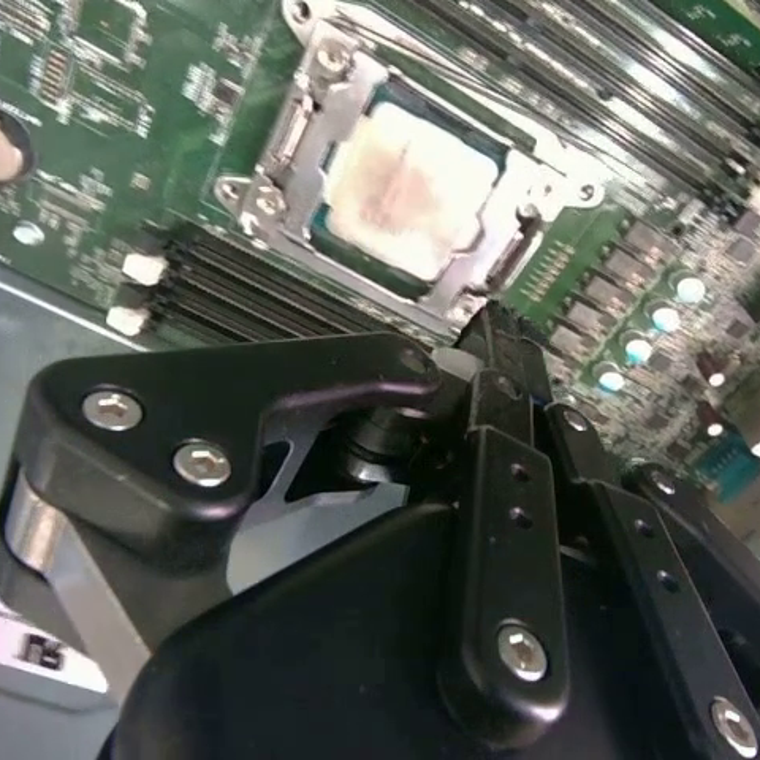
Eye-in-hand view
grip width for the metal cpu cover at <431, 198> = 8 cm
